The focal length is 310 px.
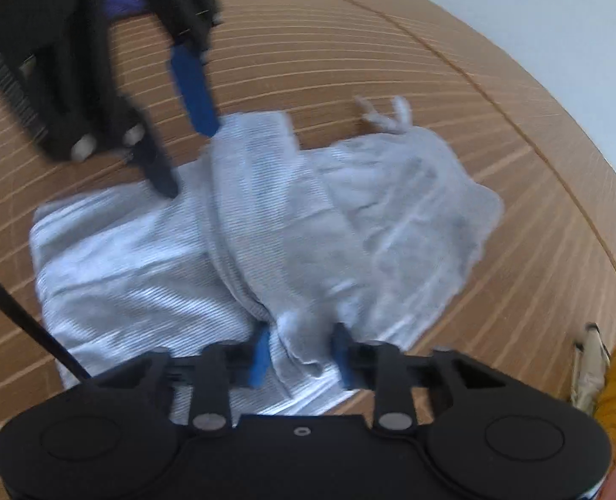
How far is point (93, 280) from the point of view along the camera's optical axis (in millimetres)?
132

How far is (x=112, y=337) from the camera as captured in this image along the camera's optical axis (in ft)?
0.374

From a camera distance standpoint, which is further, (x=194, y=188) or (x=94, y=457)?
(x=194, y=188)

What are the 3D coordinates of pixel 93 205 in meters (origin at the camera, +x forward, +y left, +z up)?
(0.149, 0.122, 0.026)

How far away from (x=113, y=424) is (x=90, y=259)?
11.8 centimetres

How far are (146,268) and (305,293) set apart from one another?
0.252 feet

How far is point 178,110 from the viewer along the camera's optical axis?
0.214 m

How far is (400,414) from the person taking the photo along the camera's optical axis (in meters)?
0.058

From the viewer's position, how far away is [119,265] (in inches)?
5.30

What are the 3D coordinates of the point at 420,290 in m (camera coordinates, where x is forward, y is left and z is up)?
(0.177, -0.067, -0.024)

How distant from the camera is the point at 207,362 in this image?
0.081 m

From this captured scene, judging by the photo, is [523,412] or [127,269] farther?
[127,269]

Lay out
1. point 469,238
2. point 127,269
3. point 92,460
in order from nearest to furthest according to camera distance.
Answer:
point 92,460
point 127,269
point 469,238

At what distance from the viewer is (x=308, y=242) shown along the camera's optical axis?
0.522 ft

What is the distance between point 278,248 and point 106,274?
0.291 feet

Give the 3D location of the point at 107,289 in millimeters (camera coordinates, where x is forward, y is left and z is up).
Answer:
(128, 96, -18)

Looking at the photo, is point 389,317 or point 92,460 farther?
point 389,317

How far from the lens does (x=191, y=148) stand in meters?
0.197

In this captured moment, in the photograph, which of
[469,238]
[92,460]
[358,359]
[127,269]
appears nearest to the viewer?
[92,460]

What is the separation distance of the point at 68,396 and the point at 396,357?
89 millimetres

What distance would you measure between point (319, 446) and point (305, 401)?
0.085m

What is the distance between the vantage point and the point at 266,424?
0.182 ft

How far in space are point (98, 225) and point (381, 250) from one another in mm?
163
